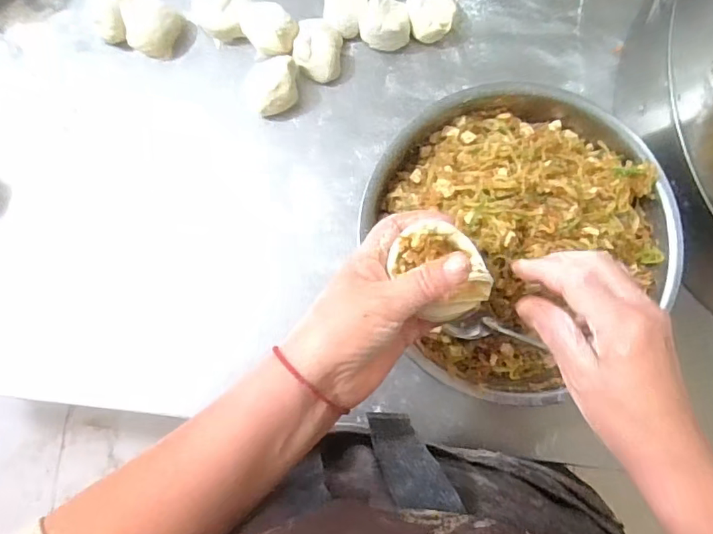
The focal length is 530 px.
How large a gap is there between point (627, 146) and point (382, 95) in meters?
0.230

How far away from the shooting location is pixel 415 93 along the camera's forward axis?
0.528 metres

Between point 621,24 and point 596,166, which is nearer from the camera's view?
point 596,166

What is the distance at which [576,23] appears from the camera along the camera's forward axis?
54.1 cm

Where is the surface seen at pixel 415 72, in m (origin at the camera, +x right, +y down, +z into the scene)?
(0.059, -0.192, 0.532)

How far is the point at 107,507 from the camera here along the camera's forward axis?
0.278 metres

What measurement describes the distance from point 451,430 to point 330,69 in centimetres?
36.1

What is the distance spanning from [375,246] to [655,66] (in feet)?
1.053

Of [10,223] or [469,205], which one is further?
[10,223]

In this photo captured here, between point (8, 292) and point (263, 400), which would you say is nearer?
point (263, 400)

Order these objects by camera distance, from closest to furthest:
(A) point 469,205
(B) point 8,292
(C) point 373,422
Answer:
(C) point 373,422
(A) point 469,205
(B) point 8,292

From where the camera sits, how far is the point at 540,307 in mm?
307

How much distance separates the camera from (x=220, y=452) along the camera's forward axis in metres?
0.282

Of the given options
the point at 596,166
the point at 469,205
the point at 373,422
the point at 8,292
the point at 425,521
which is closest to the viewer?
the point at 425,521

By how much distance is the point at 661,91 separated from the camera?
1.470ft

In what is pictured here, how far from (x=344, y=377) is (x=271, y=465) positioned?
64mm

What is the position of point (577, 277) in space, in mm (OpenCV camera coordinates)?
(130, 6, 303)

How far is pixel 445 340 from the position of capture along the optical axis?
1.449 ft

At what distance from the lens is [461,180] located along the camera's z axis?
42.2 cm

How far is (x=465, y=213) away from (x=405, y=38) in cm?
21.7

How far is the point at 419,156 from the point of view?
46.9 cm

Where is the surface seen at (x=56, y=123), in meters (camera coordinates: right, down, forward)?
(-0.274, -0.130, 0.508)

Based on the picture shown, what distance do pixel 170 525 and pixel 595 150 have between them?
43.0 cm
